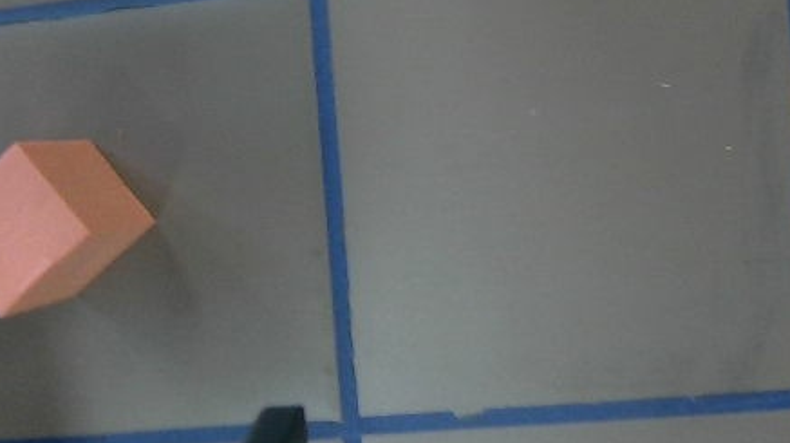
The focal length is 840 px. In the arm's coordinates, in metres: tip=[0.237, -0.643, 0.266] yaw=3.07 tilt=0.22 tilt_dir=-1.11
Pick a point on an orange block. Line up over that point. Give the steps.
Orange block: pixel (44, 223)
Spot straight below the gripper: (585, 275)
Offset right in the picture ≈ -0.251 m
Offset up in the picture ≈ 0.032 m
Picture right, in the arm's axes = (cos(yaw), sin(yaw)) = (cos(3.07), sin(3.07)) = (-0.997, 0.072)
Picture up, in the arm's axes = (-sin(yaw), cos(yaw)) = (-0.072, -0.997)
Move = offset right × picture right + offset up × picture up = -0.251 × (-0.997, 0.072) + 0.032 × (-0.072, -0.997) = (0.248, -0.050) m
Goal = tip + move = (0.237, -0.643) + (0.248, -0.050) = (0.485, -0.693) m
Distance to move = √(0.248² + (-0.050)²) = 0.253 m
Already lined up (within 0.02 m)? 0.253 ≥ 0.02, so no
